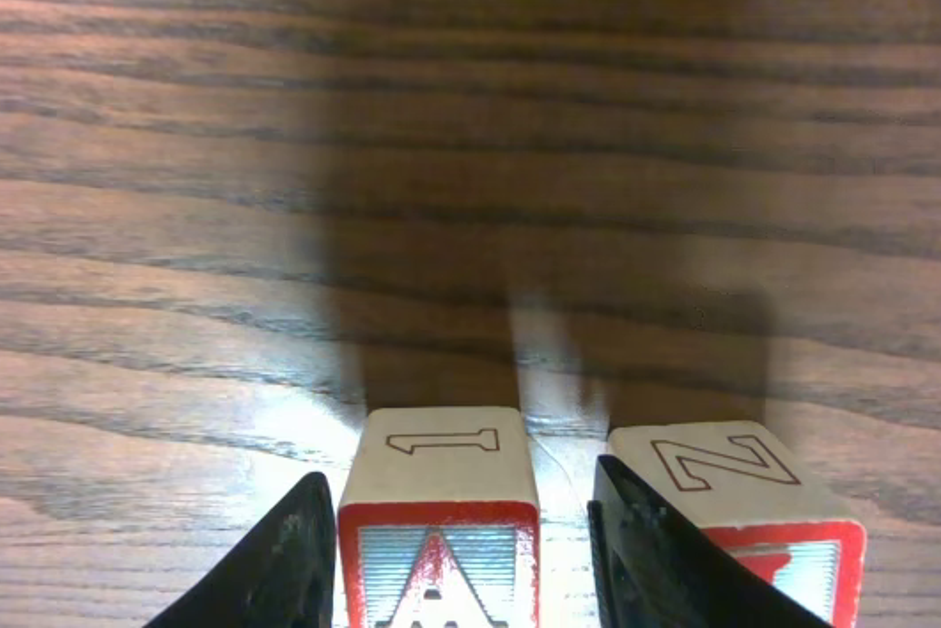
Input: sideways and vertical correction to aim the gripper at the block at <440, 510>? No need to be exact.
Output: That's 0 cm to the left and 1 cm up.
